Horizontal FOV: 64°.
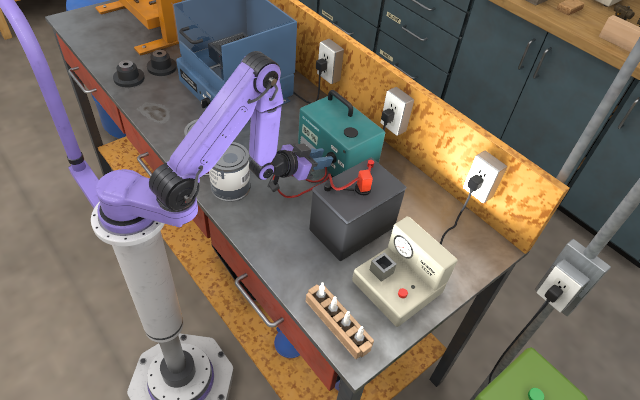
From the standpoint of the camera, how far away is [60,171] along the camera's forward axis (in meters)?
2.57

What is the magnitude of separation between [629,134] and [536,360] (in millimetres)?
1388

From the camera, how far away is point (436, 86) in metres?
2.83

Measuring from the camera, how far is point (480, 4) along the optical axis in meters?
2.39

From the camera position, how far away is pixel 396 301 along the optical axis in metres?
1.15

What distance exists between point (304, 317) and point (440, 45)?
1.99 metres

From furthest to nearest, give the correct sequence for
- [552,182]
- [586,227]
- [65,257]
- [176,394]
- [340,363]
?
[586,227] > [65,257] > [176,394] > [552,182] > [340,363]

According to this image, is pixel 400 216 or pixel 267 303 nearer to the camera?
pixel 267 303

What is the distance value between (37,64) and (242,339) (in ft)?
3.67

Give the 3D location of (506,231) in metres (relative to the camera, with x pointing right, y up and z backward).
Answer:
(0.494, -0.083, -1.345)

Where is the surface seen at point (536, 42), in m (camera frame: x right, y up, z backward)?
(0.958, 0.697, -2.248)

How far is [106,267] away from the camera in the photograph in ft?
7.25

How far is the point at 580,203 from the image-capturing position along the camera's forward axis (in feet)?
7.96

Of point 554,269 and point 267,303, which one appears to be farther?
point 267,303

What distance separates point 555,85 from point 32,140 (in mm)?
2626

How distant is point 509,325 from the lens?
216.4 centimetres

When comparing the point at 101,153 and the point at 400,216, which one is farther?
the point at 101,153

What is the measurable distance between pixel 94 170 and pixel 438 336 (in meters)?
1.86

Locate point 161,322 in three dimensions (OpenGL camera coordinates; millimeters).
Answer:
(-449, -347, -1439)

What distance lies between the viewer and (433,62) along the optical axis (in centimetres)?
277.4

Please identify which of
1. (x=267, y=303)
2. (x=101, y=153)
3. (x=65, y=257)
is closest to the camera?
(x=267, y=303)

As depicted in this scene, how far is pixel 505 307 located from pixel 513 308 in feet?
0.12

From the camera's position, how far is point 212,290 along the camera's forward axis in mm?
1921
